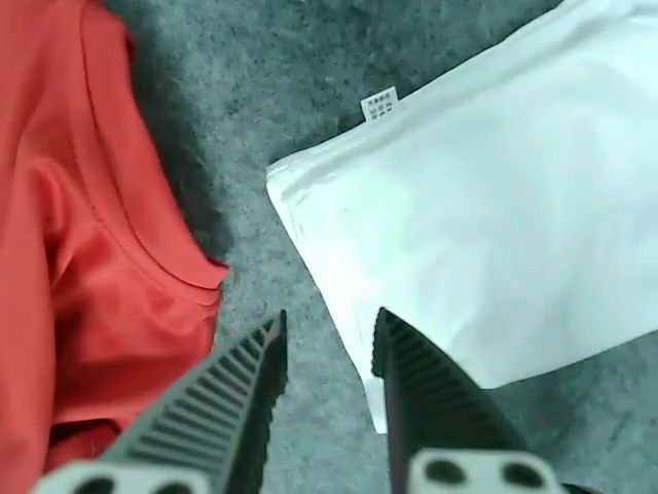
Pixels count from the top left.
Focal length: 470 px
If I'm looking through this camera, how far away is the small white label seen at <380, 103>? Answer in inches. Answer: 6.5in
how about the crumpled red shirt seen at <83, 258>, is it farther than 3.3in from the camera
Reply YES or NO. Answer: YES
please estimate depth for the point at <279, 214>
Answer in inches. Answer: 7.2in
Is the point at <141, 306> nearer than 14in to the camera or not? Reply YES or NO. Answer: YES
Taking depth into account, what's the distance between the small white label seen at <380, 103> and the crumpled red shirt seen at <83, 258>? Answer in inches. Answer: 4.4in
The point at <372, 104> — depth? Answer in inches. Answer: 6.5in
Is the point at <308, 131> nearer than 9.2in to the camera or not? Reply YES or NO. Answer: YES
